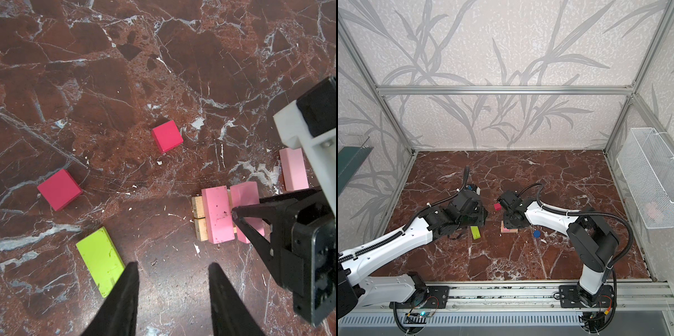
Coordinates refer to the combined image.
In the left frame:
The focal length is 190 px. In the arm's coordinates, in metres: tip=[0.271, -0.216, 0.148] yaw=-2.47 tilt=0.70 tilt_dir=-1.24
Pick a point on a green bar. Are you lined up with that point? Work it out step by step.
Green bar: pixel (100, 259)
Where the gripper would land, going straight down: (142, 236)
Gap right in the picture ≈ -0.044 m
Gap up in the picture ≈ -0.019 m
Picture right, in the arm's axes = (cos(yaw), sin(yaw)) = (cos(-2.47), sin(-2.47)) = (-0.783, -0.622)
Picture up, in the arm's axes = (-sin(yaw), cos(yaw)) = (0.622, -0.783)
Move = gap right * picture right + gap up * picture up = -0.044 * (-0.783, -0.622) + (-0.019) * (0.622, -0.783) = (0.023, 0.042) m
New position = tip + move = (0.271, -0.216) + (0.023, 0.042) = (0.294, -0.174) m
Length of the move = sqrt(0.023^2 + 0.042^2) = 0.048 m
Lined up (within 0.02 m)? 0.048 >= 0.02, so no
